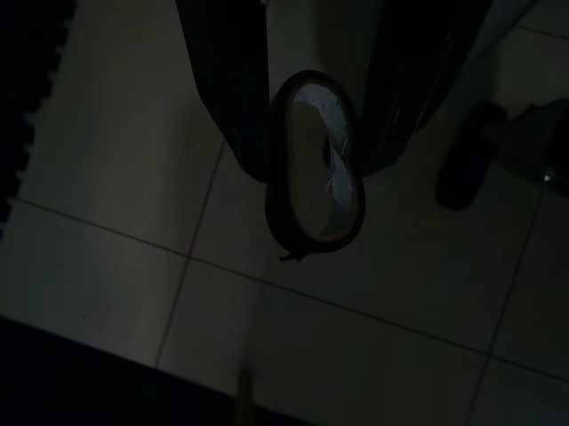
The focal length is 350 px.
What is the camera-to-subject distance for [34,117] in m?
0.706

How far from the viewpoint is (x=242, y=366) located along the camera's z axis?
69.2cm

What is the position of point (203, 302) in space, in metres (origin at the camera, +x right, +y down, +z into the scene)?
(-0.159, 0.160, 0.695)

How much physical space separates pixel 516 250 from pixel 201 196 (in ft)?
1.964

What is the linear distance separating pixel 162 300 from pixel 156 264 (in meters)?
0.072

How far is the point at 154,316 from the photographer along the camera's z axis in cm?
70.2

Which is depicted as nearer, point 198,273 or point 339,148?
point 339,148

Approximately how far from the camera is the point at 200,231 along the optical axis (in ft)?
2.272

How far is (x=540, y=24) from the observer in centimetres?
62.9

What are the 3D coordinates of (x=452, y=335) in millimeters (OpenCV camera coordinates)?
(318, 215, 662)

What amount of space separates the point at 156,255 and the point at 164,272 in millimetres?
37

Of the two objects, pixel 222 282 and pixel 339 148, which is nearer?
pixel 339 148

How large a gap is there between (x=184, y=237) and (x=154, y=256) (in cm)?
7.3

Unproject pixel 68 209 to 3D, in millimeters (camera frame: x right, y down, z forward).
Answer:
(-437, -22, 709)

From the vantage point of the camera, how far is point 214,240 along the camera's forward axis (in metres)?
0.691

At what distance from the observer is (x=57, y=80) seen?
0.704m

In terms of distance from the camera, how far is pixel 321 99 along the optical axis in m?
0.096

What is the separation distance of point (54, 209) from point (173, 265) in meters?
0.272

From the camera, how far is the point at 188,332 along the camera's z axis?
0.699 meters

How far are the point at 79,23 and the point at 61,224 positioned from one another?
408mm

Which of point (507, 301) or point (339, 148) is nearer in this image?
point (339, 148)
